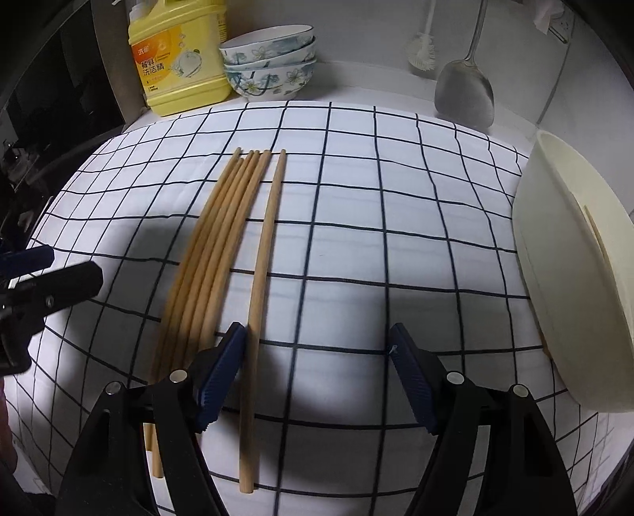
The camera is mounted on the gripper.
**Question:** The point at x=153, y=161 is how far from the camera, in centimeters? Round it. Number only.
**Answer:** 20

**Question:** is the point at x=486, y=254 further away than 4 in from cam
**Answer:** yes

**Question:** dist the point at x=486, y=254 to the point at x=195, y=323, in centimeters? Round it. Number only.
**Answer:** 20

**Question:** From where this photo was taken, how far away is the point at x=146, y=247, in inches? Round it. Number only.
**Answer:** 6

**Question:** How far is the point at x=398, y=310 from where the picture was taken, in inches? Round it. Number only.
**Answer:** 5

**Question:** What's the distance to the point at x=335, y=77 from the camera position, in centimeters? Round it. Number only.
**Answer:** 28

